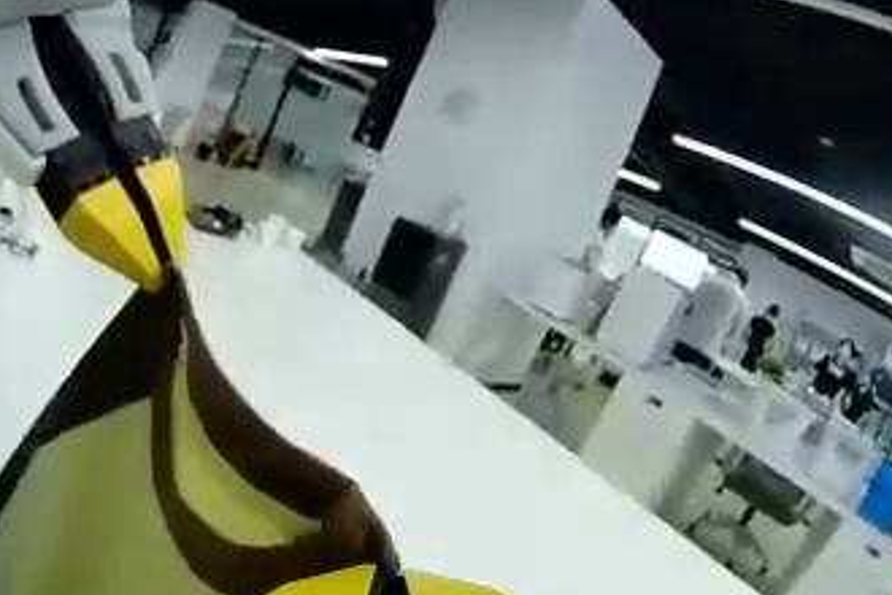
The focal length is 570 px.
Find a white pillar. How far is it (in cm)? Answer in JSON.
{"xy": [528, 96], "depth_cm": 287.0}
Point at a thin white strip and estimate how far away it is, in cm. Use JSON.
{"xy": [866, 285], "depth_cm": 493.5}
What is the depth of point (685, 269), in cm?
476.4
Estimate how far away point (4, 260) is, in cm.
88.2
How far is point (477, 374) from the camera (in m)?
3.386
